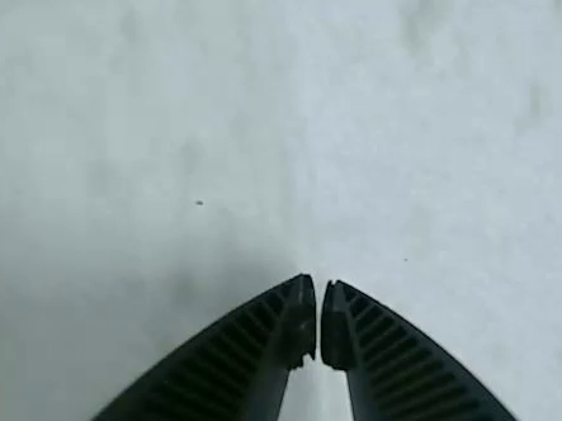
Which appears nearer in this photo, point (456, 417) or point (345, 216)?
point (456, 417)

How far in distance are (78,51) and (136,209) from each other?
0.04 meters

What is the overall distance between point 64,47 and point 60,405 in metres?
0.08

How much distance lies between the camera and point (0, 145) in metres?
0.13

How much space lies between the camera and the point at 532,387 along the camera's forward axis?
149 mm

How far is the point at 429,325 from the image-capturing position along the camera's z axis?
5.72 inches

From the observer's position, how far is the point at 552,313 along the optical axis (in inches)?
5.95

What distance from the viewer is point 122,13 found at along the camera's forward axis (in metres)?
0.14

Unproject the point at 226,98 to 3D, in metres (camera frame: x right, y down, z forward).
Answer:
(-0.013, -0.027, 0.139)

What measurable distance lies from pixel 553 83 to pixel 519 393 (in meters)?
0.09

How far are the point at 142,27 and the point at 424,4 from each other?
0.237 feet

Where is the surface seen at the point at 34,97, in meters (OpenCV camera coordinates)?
(-0.053, -0.025, 0.131)

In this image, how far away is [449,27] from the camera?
15.0 cm

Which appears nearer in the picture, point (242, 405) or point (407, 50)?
point (242, 405)

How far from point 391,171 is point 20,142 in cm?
8.5

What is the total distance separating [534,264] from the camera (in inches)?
5.95

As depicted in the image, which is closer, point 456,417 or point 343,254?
point 456,417

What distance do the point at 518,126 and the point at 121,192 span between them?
105mm

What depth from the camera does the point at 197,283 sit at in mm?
136

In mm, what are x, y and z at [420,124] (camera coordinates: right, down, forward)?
(37, -23, 147)

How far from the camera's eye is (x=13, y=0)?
131 millimetres
